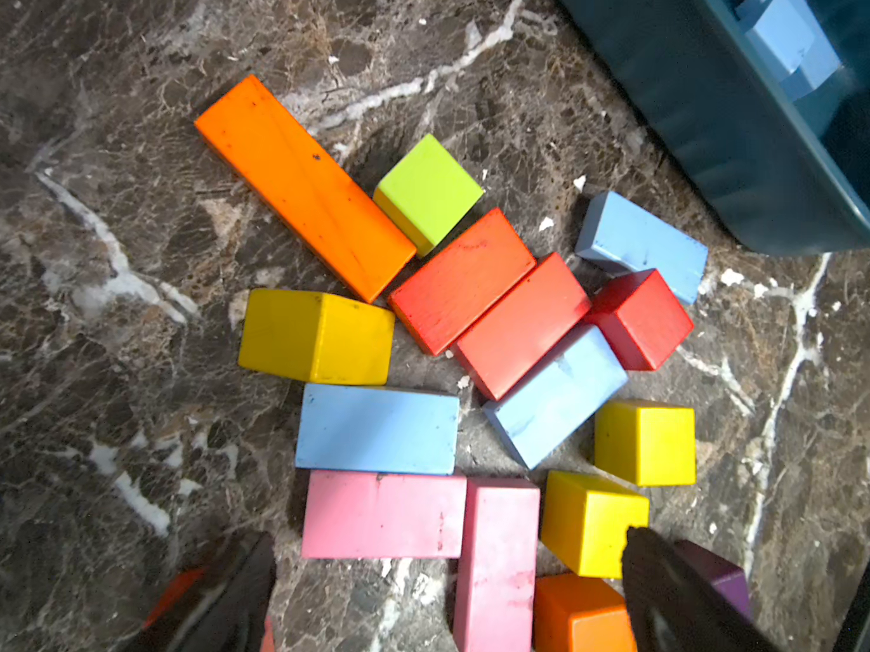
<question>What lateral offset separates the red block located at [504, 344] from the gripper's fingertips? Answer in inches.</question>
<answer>Right 1.0 in.</answer>
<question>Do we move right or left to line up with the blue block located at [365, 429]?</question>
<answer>Left.</answer>
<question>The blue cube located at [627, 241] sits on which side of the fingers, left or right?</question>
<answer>Right.</answer>
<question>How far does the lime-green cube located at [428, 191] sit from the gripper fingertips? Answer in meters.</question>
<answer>0.110 m.</answer>
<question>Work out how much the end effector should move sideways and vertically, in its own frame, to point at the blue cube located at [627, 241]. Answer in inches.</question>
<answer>Right 3.4 in, up 1.0 in.</answer>
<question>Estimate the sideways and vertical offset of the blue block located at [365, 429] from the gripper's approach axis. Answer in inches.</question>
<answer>Left 1.1 in, down 0.9 in.</answer>
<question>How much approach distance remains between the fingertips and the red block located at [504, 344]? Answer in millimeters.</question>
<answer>89 mm.</answer>
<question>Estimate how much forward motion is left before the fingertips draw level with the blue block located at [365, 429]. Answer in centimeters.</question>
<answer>6.0 cm.</answer>
